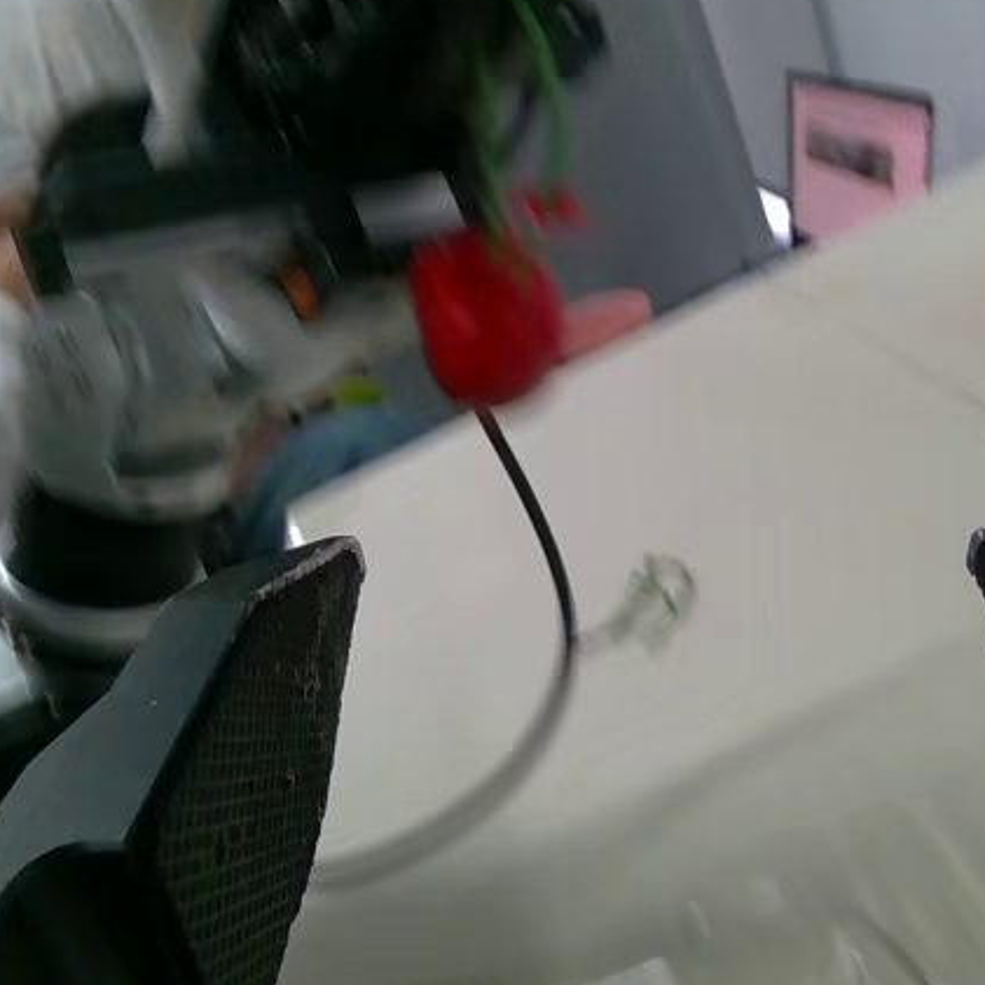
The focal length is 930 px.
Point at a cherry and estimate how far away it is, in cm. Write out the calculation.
Position in the image: (490, 314)
Endpoints: (422, 337), (555, 292)
Apparent span = sqrt((555 - 422)^2 + (337 - 292)^2) = 140 px
Real span: about 2.6 cm
Depth = focal length * real span / apparent span = 930 * 2.6 / 140 = 17.3 cm
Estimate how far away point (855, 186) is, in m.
0.991
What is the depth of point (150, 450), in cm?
26.4
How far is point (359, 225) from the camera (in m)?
0.163
